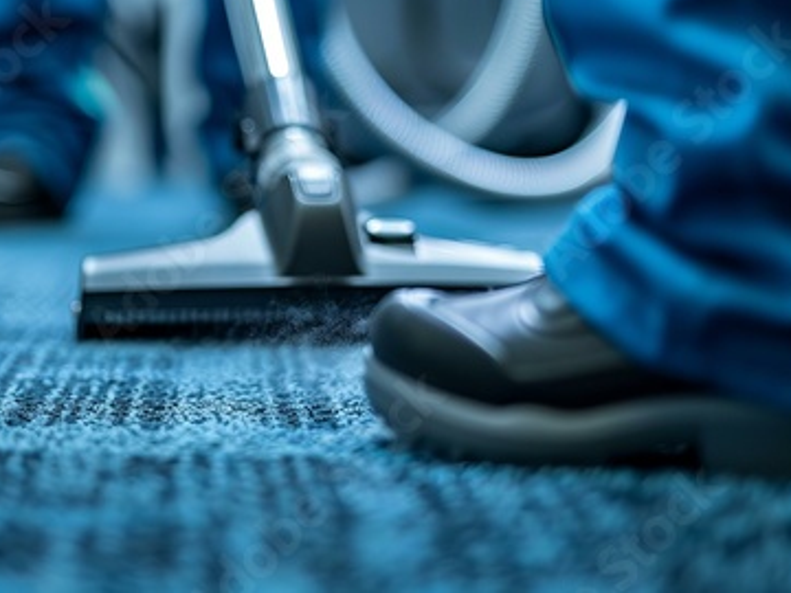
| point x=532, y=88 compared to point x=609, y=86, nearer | Point x=609, y=86 |
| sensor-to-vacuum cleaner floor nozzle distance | 1.4 meters |
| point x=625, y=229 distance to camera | 1.1 meters |
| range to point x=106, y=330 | 1.4 meters |
